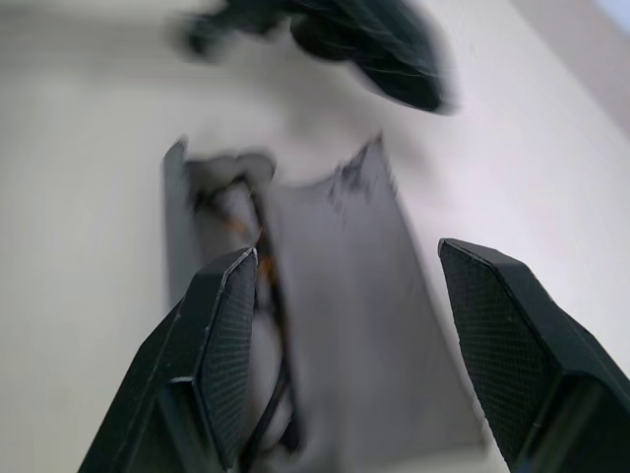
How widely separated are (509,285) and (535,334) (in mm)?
11

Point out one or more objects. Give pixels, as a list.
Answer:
- glasses (263,271)

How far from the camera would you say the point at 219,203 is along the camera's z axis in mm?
195

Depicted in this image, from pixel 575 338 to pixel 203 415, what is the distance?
0.061 m

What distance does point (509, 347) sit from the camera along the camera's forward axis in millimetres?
68

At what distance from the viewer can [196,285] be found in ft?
0.243

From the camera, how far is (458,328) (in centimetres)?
9.3

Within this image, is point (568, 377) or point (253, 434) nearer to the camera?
point (568, 377)

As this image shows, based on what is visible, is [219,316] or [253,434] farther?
[253,434]

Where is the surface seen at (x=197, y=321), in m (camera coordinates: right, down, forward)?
(-0.019, 0.015, 0.067)

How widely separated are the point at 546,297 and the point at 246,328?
0.061m

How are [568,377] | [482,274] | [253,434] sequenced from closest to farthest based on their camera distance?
[568,377]
[482,274]
[253,434]

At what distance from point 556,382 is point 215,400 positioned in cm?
5.4

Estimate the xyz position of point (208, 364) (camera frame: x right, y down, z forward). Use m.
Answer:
(-0.017, 0.021, 0.064)

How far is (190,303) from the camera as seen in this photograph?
70 mm

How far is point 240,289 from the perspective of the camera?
0.281ft

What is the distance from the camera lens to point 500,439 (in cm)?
7.2

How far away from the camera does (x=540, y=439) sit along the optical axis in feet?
0.205
